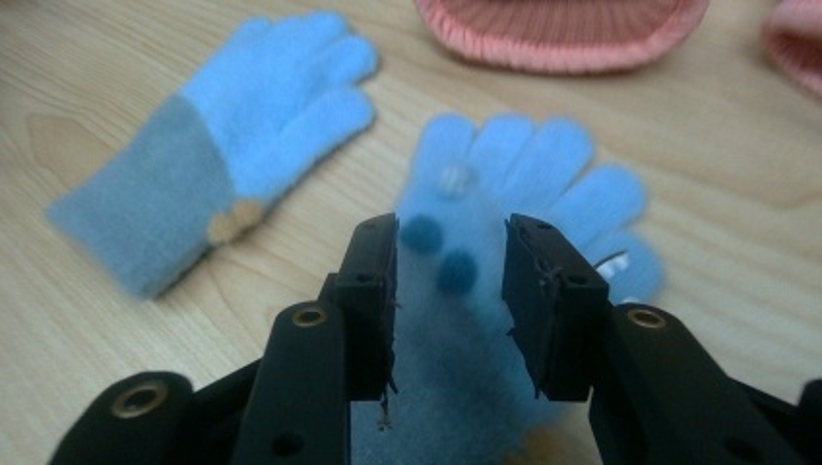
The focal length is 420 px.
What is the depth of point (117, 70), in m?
0.198
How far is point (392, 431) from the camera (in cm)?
11.0
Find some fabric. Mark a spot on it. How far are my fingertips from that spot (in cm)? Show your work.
Where the fingertips would meet: at (443, 256), depth ≈ 11.2 cm
Fabric: at (270, 107), depth ≈ 16.2 cm
Forward = object depth - fingertip depth = 16.2 - 11.2 = 5.0 cm
Right of the fingertips ≈ -6.3 cm
Down from the fingertips ≈ -5.5 cm
Straight-line distance = √(forward² + right² + down²) = √(5.0² + (-6.3)² + (-5.5)²) = 9.7 cm
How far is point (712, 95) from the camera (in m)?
0.153
